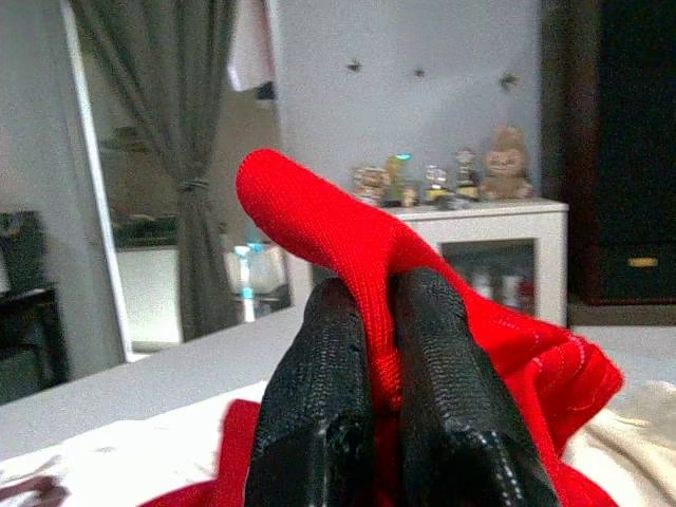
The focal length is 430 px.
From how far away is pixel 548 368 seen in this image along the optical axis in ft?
0.355

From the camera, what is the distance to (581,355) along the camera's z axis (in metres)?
0.114

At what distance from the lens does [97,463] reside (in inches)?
18.05

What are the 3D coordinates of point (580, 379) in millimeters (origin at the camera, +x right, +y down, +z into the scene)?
(65, 35, 115)

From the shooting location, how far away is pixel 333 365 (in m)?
0.062

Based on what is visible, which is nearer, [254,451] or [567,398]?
[254,451]

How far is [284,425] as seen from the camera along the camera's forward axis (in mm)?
57

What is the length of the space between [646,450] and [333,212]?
413 millimetres

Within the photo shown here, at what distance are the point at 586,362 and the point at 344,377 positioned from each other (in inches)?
3.42

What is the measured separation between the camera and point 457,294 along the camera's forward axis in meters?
0.082

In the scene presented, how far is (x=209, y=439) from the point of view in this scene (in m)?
0.487

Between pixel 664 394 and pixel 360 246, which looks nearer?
pixel 360 246

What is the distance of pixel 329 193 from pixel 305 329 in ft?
0.116

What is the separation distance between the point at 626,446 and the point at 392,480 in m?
0.414

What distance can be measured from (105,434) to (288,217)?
0.537 metres

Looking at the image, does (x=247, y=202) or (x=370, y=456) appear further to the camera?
(x=247, y=202)

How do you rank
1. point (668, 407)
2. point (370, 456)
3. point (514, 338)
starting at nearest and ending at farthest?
point (370, 456) → point (514, 338) → point (668, 407)

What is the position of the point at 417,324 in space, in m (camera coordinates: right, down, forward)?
(0.013, 0.013, 0.071)

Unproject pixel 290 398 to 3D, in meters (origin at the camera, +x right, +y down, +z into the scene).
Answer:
(-0.006, 0.021, 0.059)

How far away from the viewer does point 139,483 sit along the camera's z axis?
0.424 metres

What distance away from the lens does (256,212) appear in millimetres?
101

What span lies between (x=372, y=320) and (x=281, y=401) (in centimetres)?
2.4

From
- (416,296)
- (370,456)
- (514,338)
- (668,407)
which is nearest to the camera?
(370,456)
